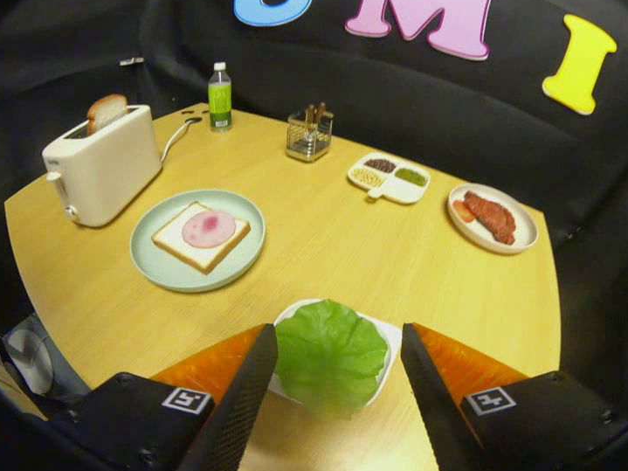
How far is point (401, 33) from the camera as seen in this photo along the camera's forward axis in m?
0.488

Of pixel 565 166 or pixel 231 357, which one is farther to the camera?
pixel 565 166

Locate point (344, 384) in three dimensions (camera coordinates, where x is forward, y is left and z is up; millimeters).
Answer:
(233, -24, -161)

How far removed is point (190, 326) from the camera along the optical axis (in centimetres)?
30.2

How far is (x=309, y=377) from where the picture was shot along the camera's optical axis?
0.784 feet

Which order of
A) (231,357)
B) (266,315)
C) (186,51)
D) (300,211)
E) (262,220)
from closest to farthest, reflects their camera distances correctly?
(231,357) → (266,315) → (262,220) → (300,211) → (186,51)

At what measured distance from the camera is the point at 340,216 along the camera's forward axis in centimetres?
48.3

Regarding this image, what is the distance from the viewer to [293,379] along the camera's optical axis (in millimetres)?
238

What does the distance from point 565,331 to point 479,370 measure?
0.833 meters

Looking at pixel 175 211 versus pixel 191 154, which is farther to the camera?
pixel 191 154

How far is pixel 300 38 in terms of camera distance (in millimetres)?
603

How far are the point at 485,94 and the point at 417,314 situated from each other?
0.582 meters

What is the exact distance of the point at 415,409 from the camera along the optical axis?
0.236 m

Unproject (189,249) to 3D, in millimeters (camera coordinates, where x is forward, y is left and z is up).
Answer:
(362, 169, -24)

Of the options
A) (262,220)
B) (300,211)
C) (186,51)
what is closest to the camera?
(262,220)

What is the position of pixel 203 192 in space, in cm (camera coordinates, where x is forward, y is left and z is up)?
(44.5, 18.4, 7.8)

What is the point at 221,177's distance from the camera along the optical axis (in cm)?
54.3

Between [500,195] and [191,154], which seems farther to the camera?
[191,154]

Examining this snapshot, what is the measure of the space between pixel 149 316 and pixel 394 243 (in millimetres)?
373

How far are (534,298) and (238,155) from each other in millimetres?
671

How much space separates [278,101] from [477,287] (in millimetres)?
778

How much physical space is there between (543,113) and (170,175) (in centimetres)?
86.0

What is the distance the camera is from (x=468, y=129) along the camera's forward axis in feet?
1.915
